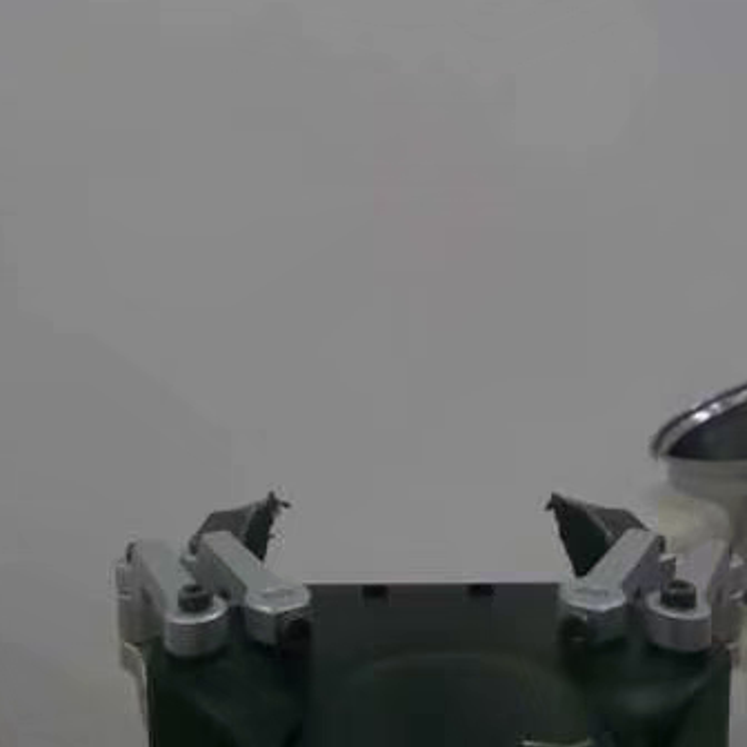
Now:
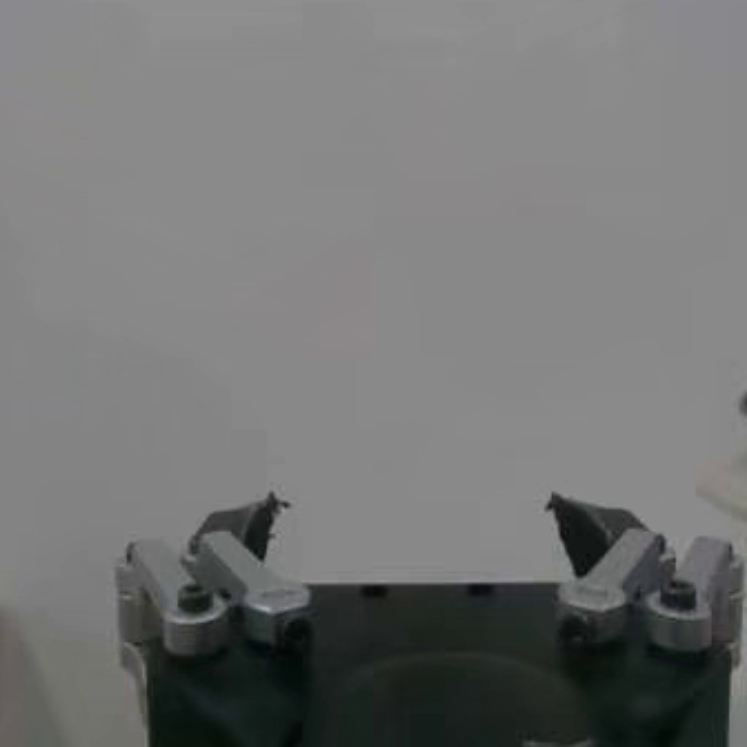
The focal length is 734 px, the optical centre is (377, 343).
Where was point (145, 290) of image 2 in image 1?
[93, 297]
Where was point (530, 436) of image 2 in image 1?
[467, 455]
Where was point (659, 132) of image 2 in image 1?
[601, 167]
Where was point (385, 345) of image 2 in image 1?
[330, 361]
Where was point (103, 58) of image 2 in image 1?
[59, 63]
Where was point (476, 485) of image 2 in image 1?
[414, 501]
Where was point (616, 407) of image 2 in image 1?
[551, 430]
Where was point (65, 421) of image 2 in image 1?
[6, 425]
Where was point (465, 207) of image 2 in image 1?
[414, 230]
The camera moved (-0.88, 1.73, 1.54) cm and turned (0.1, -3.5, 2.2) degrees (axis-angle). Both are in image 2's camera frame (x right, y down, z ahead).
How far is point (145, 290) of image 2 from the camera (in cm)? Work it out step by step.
Match in image 1: (93, 297)
Lens distortion: small
Without the rotation = (93, 297) rotated by (-0.1, 3.5, -2.2) degrees = (142, 309)
Shift in y = 309 - 290 = 19 px
Pixels from centre = 309 - 343 = -34 px
Depth = (focal length * move down - pixels from centre * move ahead) / shift = (734 * 1.73 - (-34) * 1.54) / 19 = (1269.82 - (-52.36)) / 19 = 1322.18 / 19 = 69.6 cm
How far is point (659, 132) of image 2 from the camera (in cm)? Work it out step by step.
Match in image 1: (601, 167)
Lens distortion: small
Without the rotation = (601, 167) rotated by (-0.1, 3.5, -2.2) degrees = (644, 155)
Shift in y = 155 - 132 = 23 px
Pixels from centre = 155 - 343 = -188 px
Depth = (focal length * move down - pixels from centre * move ahead) / shift = (734 * 1.73 - (-188) * 1.54) / 23 = (1269.82 - (-289.52)) / 23 = 1559.34 / 23 = 67.8 cm
